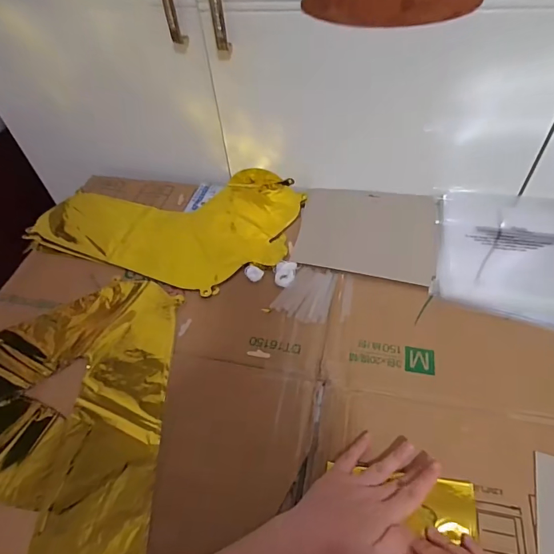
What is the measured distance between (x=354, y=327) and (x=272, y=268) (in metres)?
0.142

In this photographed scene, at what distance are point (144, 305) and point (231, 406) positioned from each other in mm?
194

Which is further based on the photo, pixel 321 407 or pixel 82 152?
pixel 82 152

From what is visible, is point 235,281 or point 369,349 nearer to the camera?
point 369,349

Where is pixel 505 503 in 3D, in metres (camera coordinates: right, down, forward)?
(0.214, 0.213, 0.386)

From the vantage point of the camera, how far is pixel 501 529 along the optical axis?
1.233ft

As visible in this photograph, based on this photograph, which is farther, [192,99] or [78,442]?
[192,99]

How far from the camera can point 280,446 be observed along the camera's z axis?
1.415 ft

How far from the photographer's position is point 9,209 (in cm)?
100.8

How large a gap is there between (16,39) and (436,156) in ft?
2.453

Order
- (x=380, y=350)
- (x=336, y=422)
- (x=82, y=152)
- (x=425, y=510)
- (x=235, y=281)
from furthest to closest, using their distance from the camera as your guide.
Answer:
(x=82, y=152) → (x=235, y=281) → (x=380, y=350) → (x=336, y=422) → (x=425, y=510)

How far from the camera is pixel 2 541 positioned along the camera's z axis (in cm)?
62.4

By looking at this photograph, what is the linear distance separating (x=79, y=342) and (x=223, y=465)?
24.4 cm

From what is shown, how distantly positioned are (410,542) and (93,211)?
2.103 feet

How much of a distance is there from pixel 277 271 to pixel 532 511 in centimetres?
37.8

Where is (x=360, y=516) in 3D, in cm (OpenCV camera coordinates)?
(7.1, 20.6, 35.3)

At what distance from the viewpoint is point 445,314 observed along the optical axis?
0.515 m

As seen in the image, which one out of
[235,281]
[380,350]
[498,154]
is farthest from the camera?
[498,154]

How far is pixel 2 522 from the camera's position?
627 millimetres

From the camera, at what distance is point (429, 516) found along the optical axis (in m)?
0.384

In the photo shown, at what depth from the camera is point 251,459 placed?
42.7 centimetres

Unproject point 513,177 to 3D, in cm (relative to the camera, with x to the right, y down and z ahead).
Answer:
(36.1, -15.2, 63.0)

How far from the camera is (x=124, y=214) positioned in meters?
0.672
